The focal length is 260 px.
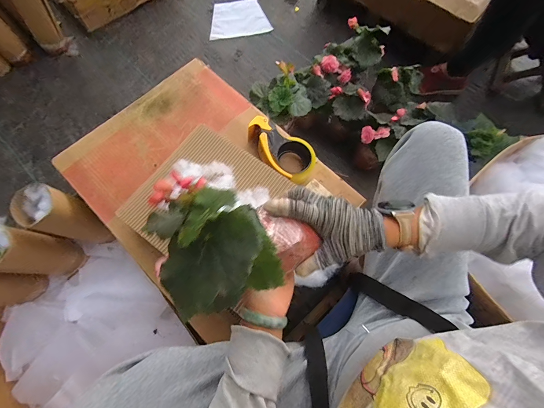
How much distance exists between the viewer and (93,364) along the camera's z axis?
649 millimetres

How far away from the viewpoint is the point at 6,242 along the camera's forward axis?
54.4cm

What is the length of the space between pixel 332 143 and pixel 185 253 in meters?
0.748

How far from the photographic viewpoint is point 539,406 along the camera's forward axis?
0.167 metres

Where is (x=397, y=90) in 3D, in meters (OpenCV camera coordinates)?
(0.365, -0.330, 0.761)

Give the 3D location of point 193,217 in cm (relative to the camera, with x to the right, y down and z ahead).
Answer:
(-7.5, 1.3, 25.1)

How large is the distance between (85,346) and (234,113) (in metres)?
0.693

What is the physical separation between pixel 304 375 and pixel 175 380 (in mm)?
184

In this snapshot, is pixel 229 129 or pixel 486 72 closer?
pixel 229 129

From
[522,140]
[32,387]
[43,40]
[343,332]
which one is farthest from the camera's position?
[43,40]

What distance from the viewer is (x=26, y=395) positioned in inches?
26.13

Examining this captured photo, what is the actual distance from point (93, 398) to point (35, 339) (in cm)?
57.7

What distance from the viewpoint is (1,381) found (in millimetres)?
653

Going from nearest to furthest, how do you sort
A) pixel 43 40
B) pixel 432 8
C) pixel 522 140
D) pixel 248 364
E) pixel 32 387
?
pixel 248 364, pixel 522 140, pixel 32 387, pixel 432 8, pixel 43 40

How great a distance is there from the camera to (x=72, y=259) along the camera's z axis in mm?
713

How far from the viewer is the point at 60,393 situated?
0.655 m

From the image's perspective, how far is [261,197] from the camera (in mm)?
480

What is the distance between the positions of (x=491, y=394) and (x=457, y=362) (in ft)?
0.092

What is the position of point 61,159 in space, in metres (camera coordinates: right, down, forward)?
(-0.479, -0.102, 0.596)

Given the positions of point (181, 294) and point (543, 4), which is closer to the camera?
point (181, 294)

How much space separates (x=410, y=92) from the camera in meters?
0.776

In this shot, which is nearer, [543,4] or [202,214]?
[202,214]

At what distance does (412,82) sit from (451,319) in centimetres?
66.2
